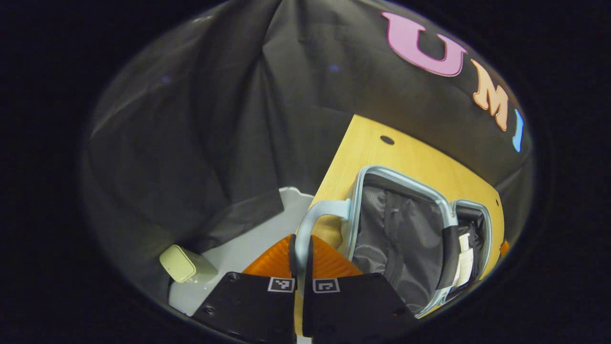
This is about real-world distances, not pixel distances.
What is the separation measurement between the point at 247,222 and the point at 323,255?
0.851 meters

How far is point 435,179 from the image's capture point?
347 millimetres

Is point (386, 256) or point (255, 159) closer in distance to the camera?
point (386, 256)

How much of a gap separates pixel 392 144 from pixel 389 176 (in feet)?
0.967

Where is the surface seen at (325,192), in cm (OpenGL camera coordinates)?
(3.8, -3.6, -28.3)

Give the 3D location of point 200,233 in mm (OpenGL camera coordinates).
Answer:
(-515, -323, -570)

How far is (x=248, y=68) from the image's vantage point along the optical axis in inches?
14.02

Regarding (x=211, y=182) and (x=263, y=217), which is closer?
(x=211, y=182)

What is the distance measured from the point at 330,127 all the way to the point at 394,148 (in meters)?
0.304

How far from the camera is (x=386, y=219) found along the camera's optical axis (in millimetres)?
210

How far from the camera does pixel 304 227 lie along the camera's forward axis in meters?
0.135

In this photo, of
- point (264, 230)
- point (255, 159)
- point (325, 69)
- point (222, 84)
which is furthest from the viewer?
point (264, 230)

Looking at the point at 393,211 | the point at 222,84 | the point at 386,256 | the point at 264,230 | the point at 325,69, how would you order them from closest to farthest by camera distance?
the point at 386,256 → the point at 393,211 → the point at 222,84 → the point at 325,69 → the point at 264,230

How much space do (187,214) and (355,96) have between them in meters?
0.826

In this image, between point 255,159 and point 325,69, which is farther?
point 255,159

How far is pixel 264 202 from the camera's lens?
2.797 feet

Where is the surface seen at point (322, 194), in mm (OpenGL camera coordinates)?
(33, -39, -279)

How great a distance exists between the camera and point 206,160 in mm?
445

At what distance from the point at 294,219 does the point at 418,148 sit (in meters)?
0.850

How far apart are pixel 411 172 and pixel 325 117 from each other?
0.418 m

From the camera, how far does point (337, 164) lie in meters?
0.344

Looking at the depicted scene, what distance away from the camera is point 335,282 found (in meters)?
0.060

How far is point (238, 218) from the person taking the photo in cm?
77.2
